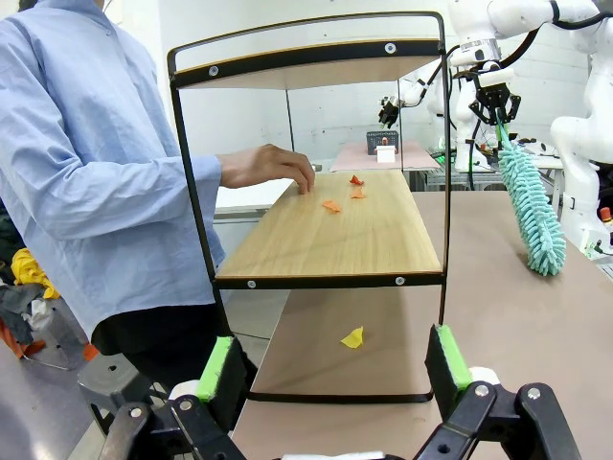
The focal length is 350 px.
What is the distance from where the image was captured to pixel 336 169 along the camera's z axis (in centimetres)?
192.9

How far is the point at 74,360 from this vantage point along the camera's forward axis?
1.576m

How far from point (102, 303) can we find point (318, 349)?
0.313 metres

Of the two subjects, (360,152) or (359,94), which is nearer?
(360,152)

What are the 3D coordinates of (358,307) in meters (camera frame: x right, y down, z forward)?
(0.078, 0.109, 0.516)

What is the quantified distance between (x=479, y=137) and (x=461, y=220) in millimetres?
1992

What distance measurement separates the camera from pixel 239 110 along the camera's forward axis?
9.410 feet

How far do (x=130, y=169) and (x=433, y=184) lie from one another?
1.800 meters

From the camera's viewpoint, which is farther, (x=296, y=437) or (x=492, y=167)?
(x=492, y=167)

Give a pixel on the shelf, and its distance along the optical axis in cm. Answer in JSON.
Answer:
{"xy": [383, 241], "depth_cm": 33.4}

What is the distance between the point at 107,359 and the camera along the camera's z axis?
39.14 inches

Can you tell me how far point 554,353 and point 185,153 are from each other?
1.558ft

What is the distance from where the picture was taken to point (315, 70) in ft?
0.875

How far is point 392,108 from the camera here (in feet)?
6.661

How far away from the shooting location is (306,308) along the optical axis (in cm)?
52.7

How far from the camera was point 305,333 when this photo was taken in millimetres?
470

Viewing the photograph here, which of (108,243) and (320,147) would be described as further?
(320,147)

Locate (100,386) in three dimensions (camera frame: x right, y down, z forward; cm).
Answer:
(-66.7, 48.7, 90.3)
